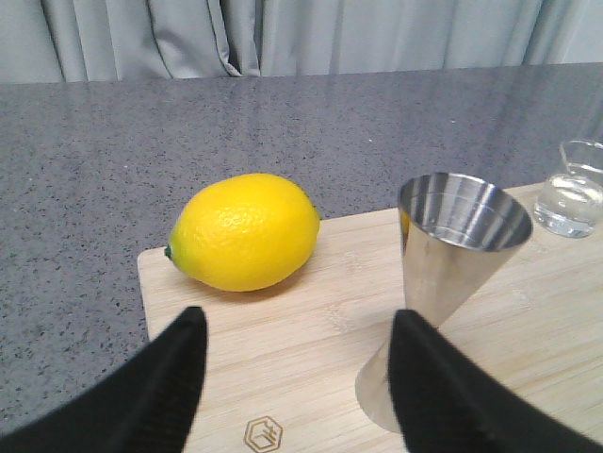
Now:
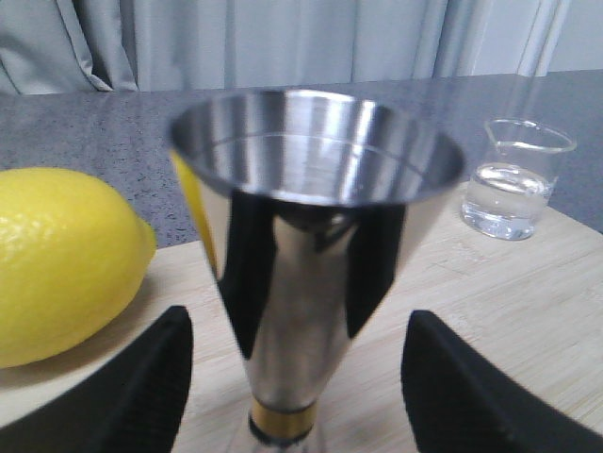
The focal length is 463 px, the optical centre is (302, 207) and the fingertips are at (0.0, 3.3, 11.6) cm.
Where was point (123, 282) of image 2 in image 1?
[308, 248]
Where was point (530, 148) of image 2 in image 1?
[596, 171]
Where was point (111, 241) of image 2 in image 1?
[305, 224]
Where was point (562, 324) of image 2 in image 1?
[597, 305]
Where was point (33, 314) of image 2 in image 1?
[268, 264]
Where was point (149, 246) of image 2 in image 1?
[317, 226]
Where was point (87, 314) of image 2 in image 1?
[290, 266]
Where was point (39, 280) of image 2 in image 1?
[273, 246]
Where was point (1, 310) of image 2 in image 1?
[254, 260]
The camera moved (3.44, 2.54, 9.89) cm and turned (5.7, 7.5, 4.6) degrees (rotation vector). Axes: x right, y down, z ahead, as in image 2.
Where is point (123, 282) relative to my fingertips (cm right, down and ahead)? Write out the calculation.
Same point in image 1: (308, 248)
Lens distortion: small
Corrected for the turn = (308, 248) rotated by (-5.7, -7.5, -4.6) degrees = (252, 297)
Parallax in x = 252 − 123 = 129 px
Pixels from centre = 252 − 302 = -50 px
Depth = (focal length × move right − pixels from centre × move ahead) ÷ parallax = (463 × 3.44 − (-50) × 9.89) ÷ 129 = (1592.72 − (-494.5)) ÷ 129 = 2087.22 ÷ 129 = 16.2 cm
Right of the camera = (x − centre x) × depth ÷ focal length = (123 − 302) × 16.2 ÷ 463 = -6.3 cm
Down from the camera = (y − centre y) × depth ÷ focal length = (282 − 207) × 16.2 ÷ 463 = 2.6 cm
Offset = (right, down, depth) − fingertips = (-6.3, 2.6, 16.2) − (0.0, 3.3, 11.6) = (-6.3, -0.7, 4.6) cm
Between the fingers? no
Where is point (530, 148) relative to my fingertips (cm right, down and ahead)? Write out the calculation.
Same point in image 1: (596, 171)
Lens distortion: small
Corrected for the turn = (596, 171) rotated by (-5.7, -7.5, -4.6) degrees = (514, 199)
Parallax in y = 199 − 148 = 51 px
Pixels from centre = 199 − 207 = -8 px
Depth = (focal length × move down − pixels from centre × move ahead) ÷ parallax = (463 × 2.54 − (-8) × 9.89) ÷ 51 = (1176.02 − (-79.12)) ÷ 51 = 1255.14 ÷ 51 = 24.6 cm
Right of the camera = (x − centre x) × depth ÷ focal length = (530 − 302) × 24.6 ÷ 463 = 12.1 cm
Down from the camera = (y − centre y) × depth ÷ focal length = (148 − 207) × 24.6 ÷ 463 = -3.1 cm
Offset = (right, down, depth) − fingertips = (12.1, -3.1, 24.6) − (0.0, 3.3, 11.6) = (12.1, -6.4, 13.0) cm
Between the fingers? no
